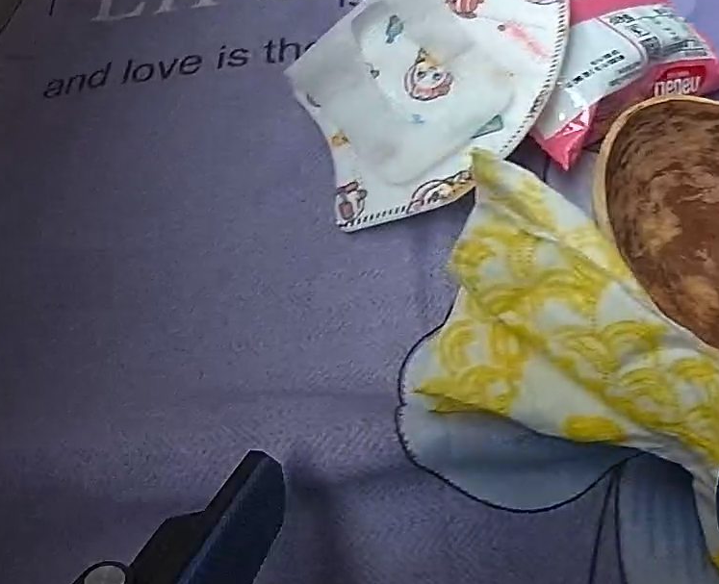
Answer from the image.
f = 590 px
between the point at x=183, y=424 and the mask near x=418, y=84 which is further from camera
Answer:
the mask near x=418, y=84
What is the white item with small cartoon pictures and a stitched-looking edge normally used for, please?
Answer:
Covering the nose and mouth
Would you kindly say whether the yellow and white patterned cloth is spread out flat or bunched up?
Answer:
Bunched up
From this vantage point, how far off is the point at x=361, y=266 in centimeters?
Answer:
roughly 16.8 cm
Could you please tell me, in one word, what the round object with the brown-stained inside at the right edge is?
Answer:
Bowl
